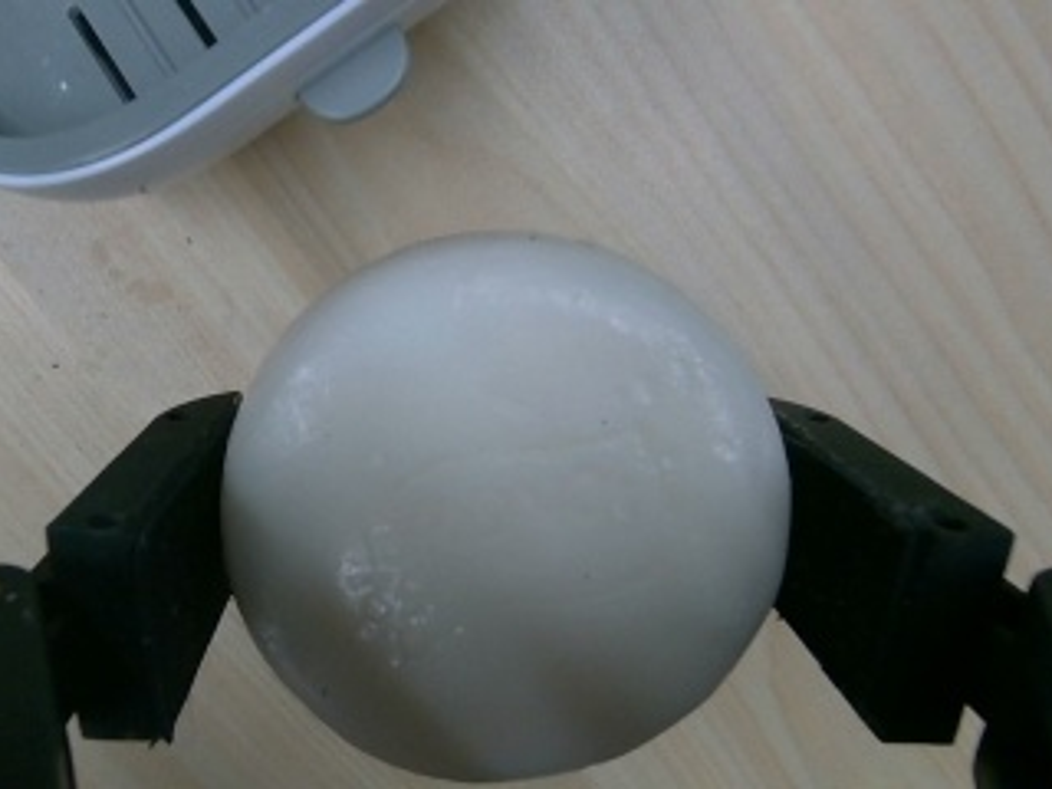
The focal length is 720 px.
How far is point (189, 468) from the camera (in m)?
0.077
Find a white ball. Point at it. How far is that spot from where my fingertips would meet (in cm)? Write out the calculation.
Where the fingertips would meet: at (482, 435), depth: about 11.2 cm
White ball: at (507, 484), depth: about 7.2 cm
Forward = object depth - fingertip depth = 7.2 - 11.2 = -4.0 cm
Right of the fingertips: about -0.1 cm
Down from the fingertips: about 0.3 cm
Distance = sqrt(forward^2 + right^2 + down^2) = sqrt((-4.0)^2 + (-0.1)^2 + 0.3^2) = 4.0 cm
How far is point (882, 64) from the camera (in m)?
0.163
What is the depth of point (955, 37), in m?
0.162
